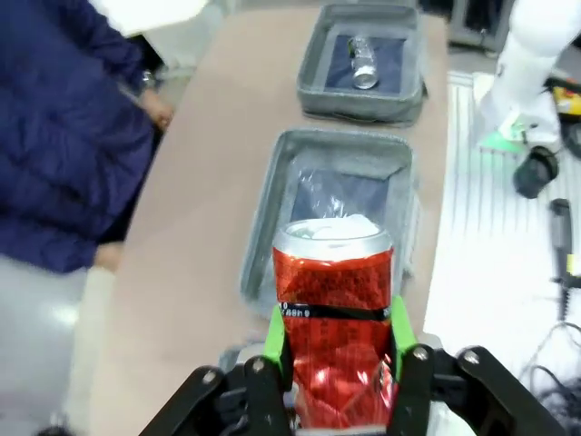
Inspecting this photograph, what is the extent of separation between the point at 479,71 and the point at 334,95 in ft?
4.838

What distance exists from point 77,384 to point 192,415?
2.280 m

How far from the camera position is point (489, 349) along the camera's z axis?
544 mm

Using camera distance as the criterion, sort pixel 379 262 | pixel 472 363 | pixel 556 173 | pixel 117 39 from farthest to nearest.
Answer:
pixel 117 39, pixel 556 173, pixel 379 262, pixel 472 363

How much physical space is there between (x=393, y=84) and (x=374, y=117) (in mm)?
111

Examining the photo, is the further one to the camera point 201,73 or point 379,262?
point 201,73

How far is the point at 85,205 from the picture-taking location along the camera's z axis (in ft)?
1.938

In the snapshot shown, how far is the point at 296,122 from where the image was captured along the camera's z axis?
62.6 cm

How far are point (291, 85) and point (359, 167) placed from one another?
265 mm

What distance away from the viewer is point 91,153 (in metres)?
0.557

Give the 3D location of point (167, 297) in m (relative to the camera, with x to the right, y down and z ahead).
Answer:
(-0.243, 0.117, 0.575)

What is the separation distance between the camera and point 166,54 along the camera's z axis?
1.824m

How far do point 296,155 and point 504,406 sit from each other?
518 mm

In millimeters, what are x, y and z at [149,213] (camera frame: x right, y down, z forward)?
(-310, -44, 639)

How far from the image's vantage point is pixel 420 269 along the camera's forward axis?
1.635 feet

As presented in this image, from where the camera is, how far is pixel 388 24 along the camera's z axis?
61.8cm

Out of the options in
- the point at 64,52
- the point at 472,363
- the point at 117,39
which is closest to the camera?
the point at 472,363

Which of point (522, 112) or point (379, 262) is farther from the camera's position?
point (522, 112)

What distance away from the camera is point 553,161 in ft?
1.804

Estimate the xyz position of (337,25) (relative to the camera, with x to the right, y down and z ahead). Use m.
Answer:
(0.092, -0.479, 0.644)

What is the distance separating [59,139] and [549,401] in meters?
1.103

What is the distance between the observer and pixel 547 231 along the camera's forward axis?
0.587 metres

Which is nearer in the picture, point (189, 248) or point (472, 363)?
point (472, 363)
